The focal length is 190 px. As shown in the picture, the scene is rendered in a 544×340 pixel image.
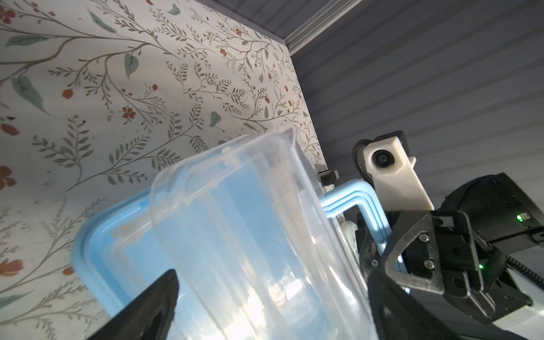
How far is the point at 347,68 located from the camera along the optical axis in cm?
59.1

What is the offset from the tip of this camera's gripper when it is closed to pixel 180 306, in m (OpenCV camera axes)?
(-0.067, 0.043, 0.046)

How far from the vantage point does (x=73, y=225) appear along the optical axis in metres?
0.162

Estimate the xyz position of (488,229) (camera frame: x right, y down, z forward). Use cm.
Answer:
(23.1, 5.9, 20.4)

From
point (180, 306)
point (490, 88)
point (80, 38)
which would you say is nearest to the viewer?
point (180, 306)

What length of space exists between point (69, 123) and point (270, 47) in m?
0.471

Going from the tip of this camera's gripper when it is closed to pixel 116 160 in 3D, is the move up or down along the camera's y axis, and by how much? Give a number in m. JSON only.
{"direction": "up", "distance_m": 0.061}

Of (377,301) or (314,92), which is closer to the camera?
(377,301)

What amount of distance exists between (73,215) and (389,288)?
0.774 feet

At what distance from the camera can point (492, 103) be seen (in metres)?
0.442

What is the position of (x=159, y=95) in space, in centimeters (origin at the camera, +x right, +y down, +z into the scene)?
(-14.6, -9.1, 24.7)

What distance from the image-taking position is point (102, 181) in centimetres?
18.4

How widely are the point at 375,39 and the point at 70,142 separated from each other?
26.59 inches

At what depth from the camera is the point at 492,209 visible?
0.653ft

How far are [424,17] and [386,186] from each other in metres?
0.520

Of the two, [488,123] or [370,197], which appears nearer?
[370,197]

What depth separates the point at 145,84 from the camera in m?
0.237

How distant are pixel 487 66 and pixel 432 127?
0.150 metres

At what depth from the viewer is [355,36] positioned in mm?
560

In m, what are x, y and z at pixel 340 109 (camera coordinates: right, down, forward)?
(0.226, -0.186, 0.628)

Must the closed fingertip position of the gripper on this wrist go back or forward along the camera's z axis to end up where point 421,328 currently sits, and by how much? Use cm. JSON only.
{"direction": "back", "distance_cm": 3.3}

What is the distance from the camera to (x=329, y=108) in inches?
25.52

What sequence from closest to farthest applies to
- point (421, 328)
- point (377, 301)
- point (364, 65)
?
point (421, 328)
point (377, 301)
point (364, 65)

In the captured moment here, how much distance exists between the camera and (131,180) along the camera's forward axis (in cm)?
20.2

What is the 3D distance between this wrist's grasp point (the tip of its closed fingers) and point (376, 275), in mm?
49

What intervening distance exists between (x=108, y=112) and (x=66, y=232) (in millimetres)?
114
